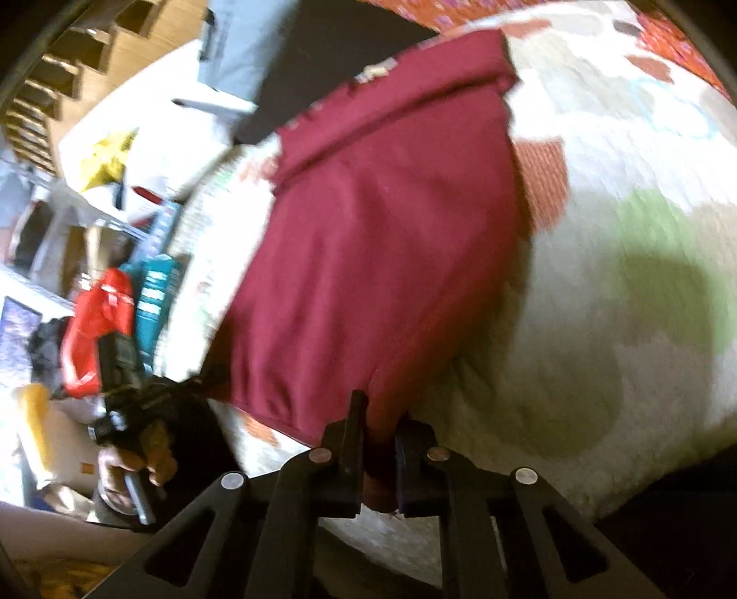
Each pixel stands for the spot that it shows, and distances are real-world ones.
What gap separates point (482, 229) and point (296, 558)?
6.24 inches

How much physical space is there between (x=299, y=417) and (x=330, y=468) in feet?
0.403

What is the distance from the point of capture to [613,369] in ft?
0.299

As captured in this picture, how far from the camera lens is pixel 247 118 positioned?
0.579 meters

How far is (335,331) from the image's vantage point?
190 millimetres

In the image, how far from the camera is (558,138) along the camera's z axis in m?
0.130

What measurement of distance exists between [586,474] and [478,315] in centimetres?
9.4

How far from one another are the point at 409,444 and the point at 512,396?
0.065m

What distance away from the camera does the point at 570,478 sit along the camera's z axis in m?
0.090

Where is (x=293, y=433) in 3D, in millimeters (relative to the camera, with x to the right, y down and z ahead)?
(-57, 79, 194)

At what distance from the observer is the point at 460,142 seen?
6.72 inches

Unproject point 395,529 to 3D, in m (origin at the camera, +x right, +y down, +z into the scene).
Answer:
(0.015, 0.123, 0.141)

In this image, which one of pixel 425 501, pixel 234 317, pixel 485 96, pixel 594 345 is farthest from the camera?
pixel 234 317

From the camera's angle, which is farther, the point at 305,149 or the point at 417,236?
the point at 305,149

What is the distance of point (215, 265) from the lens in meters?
0.494

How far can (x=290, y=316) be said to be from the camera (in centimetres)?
23.4

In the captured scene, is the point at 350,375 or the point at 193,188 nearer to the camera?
the point at 350,375

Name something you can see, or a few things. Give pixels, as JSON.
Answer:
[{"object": "quilt", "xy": [622, 277]}, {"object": "red bag", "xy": [92, 332]}]
